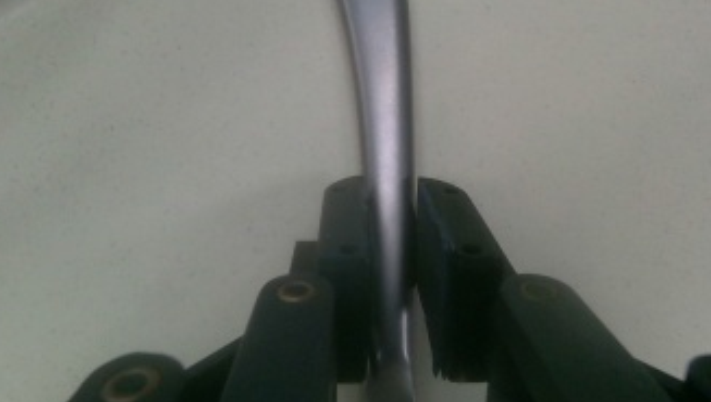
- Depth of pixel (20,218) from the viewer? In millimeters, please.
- From the lens, pixel (20,218) is about 107 millimetres away.
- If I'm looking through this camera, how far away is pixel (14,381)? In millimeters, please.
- Pixel (14,381) is at a depth of 103 millimetres.
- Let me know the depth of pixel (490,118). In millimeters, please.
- The z-distance from the camera to pixel (490,118) is 123 millimetres.
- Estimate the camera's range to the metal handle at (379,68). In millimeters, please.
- From the lens, the metal handle at (379,68) is about 101 millimetres away.
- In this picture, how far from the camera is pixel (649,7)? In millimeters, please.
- Pixel (649,7) has a depth from the camera of 133 millimetres.
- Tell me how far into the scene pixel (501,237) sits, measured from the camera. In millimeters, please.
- Pixel (501,237) lies at roughly 120 millimetres from the camera.
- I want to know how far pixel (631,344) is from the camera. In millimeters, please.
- From where the picture was taken, pixel (631,344) is about 120 millimetres away.
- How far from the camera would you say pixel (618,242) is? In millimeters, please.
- Pixel (618,242) sits 123 millimetres from the camera.
